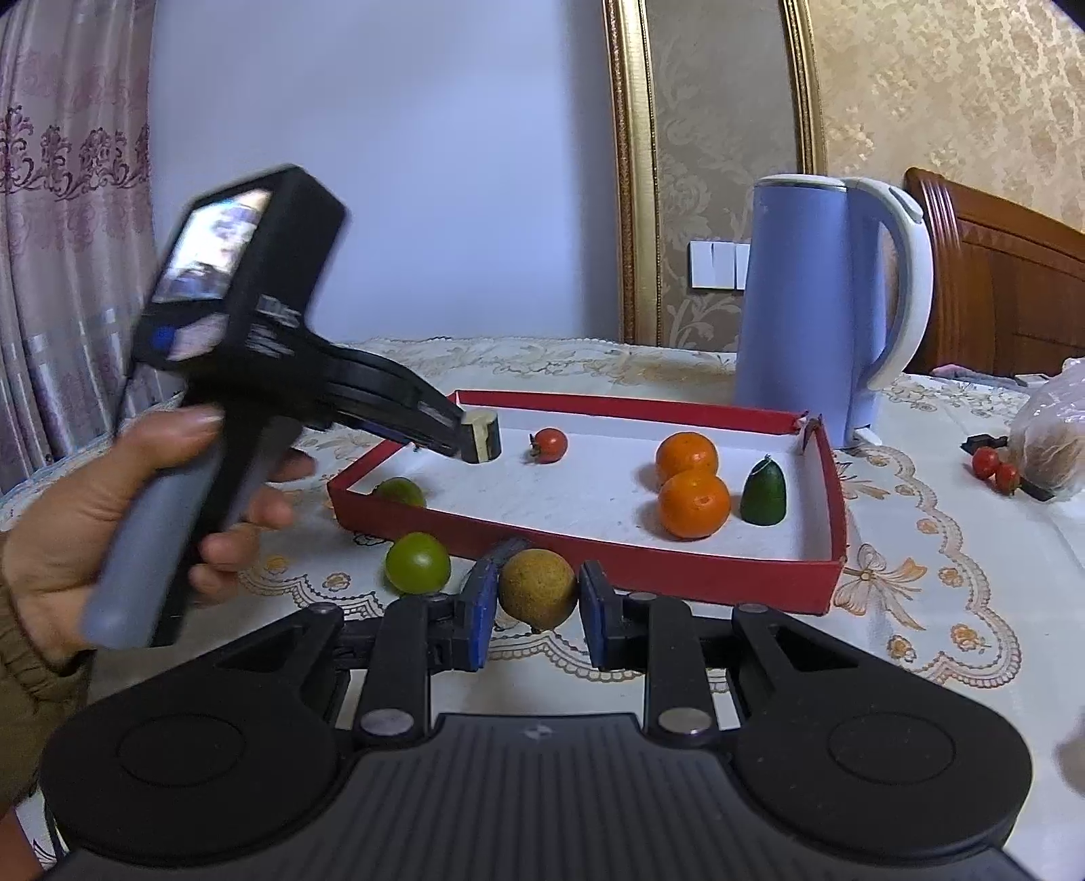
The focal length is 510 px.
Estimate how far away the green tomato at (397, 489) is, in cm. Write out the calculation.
Real span ~ 3.1 cm
Endpoints: (378, 485), (423, 495)
Span in the image = sqrt((423 - 378)**2 + (495 - 485)**2) = 46 px
Depth = focal length * real span / span in the image = 510 * 3.1 / 46 = 34.4 cm
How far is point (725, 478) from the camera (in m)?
0.35
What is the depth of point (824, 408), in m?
0.38
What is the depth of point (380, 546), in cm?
31.5
